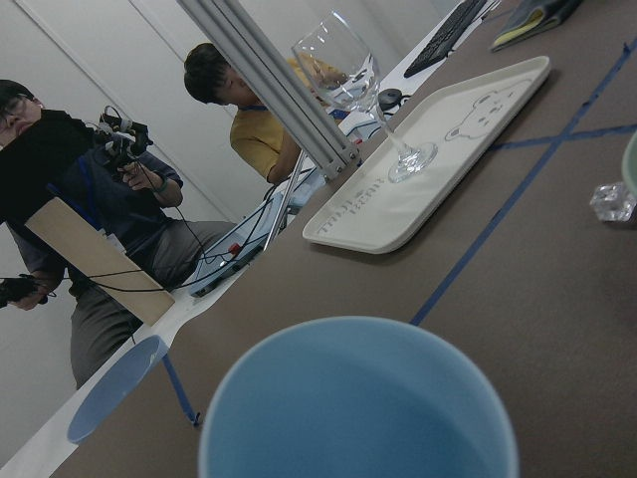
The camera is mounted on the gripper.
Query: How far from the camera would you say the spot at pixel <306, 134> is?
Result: 70.8 cm
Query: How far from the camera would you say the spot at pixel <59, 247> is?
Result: 112.8 cm
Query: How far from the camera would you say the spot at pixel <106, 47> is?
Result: 230.4 cm
